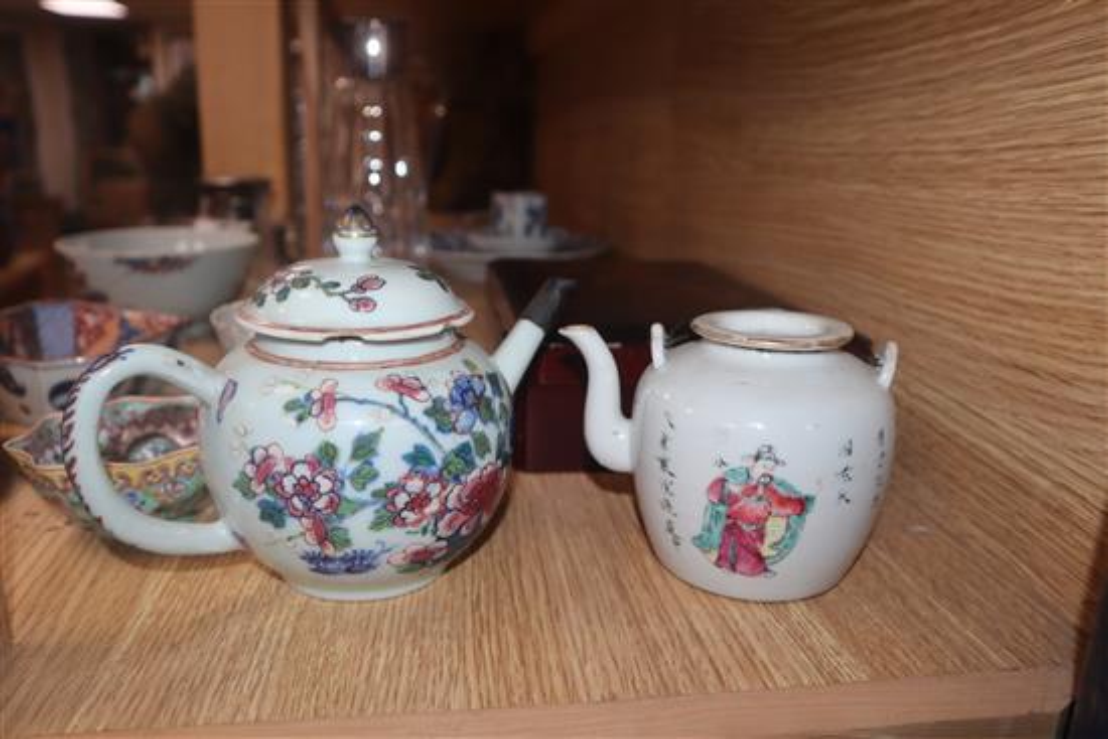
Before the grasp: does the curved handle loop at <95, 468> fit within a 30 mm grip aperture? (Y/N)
N.

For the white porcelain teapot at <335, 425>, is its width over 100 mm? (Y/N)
Y.

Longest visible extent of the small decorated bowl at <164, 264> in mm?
Roughly 133 mm.

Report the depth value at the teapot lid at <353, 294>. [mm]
Approximately 594 mm.

